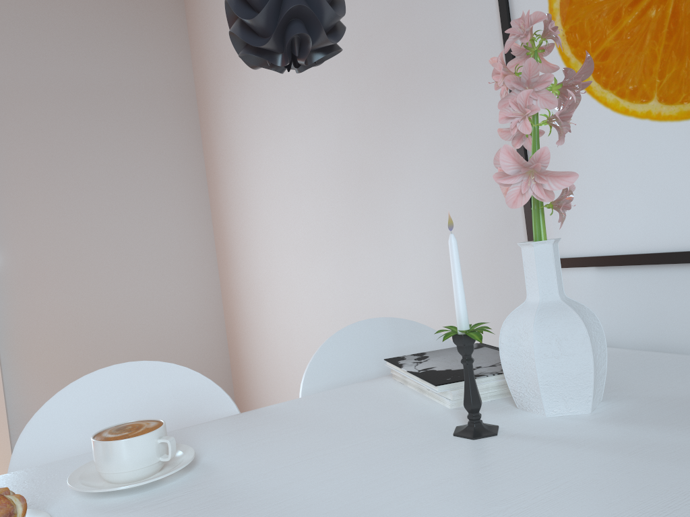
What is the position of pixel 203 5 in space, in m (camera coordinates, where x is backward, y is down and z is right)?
(-3.09, -1.28, -0.64)

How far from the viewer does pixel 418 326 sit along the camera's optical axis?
136cm

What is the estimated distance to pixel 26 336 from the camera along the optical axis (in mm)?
2880

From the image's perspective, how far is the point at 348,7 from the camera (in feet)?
6.29

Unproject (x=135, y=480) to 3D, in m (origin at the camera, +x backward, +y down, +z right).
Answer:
(-0.75, 0.29, -0.24)

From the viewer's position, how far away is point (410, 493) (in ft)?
2.07

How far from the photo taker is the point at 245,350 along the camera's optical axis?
312 cm

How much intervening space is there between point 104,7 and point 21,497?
9.98 feet

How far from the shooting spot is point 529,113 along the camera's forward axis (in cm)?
79

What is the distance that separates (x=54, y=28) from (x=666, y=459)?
3.24 metres

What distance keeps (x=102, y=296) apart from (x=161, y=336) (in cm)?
37

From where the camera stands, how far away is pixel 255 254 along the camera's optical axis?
2.85 metres

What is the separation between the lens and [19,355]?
113 inches

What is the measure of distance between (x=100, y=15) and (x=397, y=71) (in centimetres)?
209

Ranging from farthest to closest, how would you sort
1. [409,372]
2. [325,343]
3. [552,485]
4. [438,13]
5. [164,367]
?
[438,13], [325,343], [164,367], [409,372], [552,485]

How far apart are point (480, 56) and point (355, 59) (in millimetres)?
570

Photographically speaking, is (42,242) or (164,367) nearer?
(164,367)

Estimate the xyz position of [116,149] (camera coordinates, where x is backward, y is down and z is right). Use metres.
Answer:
(-3.13, -0.53, -1.10)

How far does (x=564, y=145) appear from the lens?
49.3 inches

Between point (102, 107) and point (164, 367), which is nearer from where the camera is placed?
point (164, 367)

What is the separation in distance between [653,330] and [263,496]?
85cm

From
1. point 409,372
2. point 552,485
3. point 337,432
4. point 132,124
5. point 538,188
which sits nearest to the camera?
point 552,485

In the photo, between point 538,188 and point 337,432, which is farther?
point 337,432
